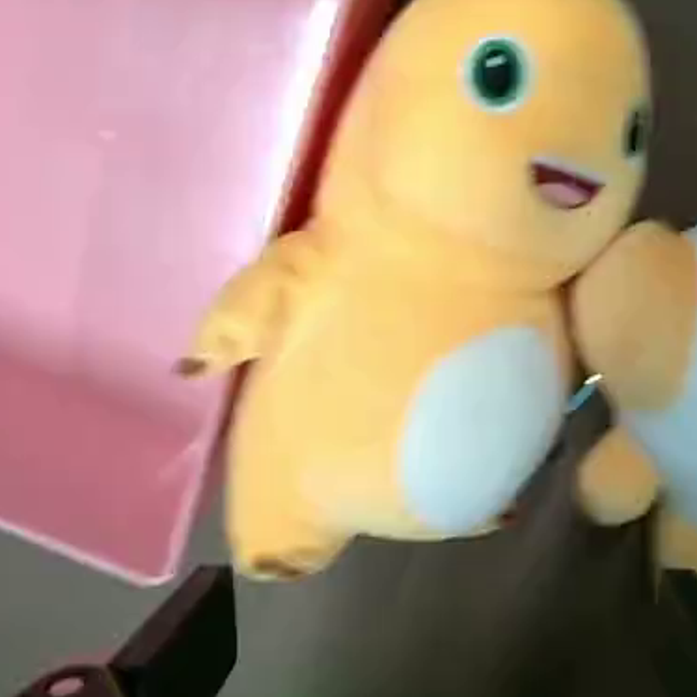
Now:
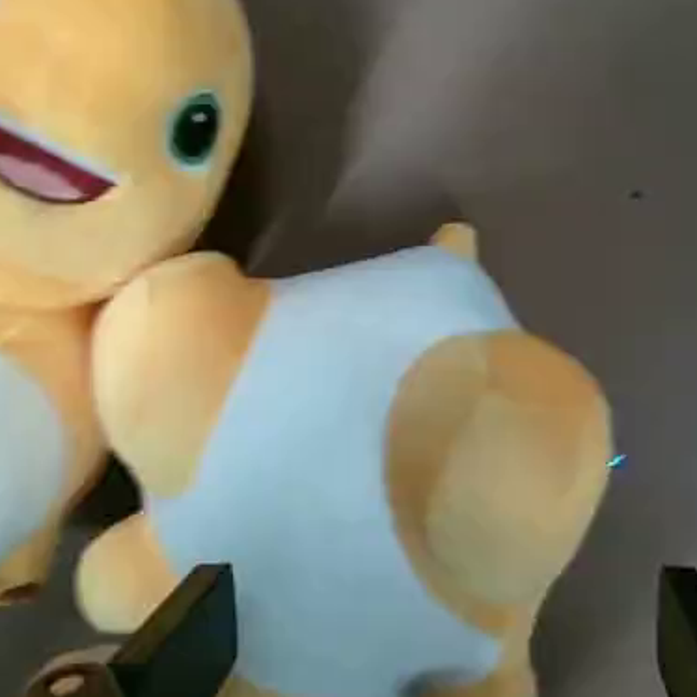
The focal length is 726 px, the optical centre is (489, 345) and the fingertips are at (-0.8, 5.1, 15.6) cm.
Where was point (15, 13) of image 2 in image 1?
[546, 85]
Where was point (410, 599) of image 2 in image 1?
out of view
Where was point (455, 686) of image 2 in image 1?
out of view
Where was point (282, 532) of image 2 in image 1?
out of view
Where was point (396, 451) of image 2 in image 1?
out of view
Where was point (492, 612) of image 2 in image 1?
out of view
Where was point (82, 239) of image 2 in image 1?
[583, 231]
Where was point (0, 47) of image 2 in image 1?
[543, 110]
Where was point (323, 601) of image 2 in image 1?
out of view
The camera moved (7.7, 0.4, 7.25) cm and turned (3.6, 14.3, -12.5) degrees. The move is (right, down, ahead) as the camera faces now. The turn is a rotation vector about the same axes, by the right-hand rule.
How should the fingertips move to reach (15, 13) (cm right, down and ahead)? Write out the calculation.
Same point in image 1: (546, 85)
Lens distortion: small
With the camera's turn undone = (546, 85) rotated by (-3.6, -14.3, 12.5) degrees = (415, 133)
Parallax in x = 415 − 15 = 400 px
Pixels from centre = 415 − 489 = -74 px
Depth = (focal length × move right − pixels from centre × move ahead) / parallax = (726 × 7.7 − (-74) × 7.25) / 400 = (5590.2 − (-536.5)) / 400 = 6126.7 / 400 = 15.3 cm
Right of the camera ≈ -10.1 cm
Down from the camera ≈ -7.1 cm
From the fingertips = (right, down, depth) − fingertips = (-10.1, -7.1, 15.3) − (-0.8, 5.1, 15.6) = (-9.3, -12.2, -0.3) cm
Would the fingertips close on that exact spot? no
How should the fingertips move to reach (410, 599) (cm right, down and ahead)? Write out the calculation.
Same point in image 1: out of view, so can't triangulate
Depth by eye ≈ 19.0 cm
Right of the camera = (x − centre x) × depth / focal length = (410 − 489) × 19.0 / 726 = -2.1 cm
Down from the camera = (y − centre y) × depth / focal length = (599 − 345) × 19.0 / 726 = 6.6 cm
From the fingertips = (right, down, depth) − fingertips = (-2.1, 6.6, 19.0) − (-0.8, 5.1, 15.6) = (-1.3, 1.5, 3.4) cm
Would the fingertips close on that exact spot? no
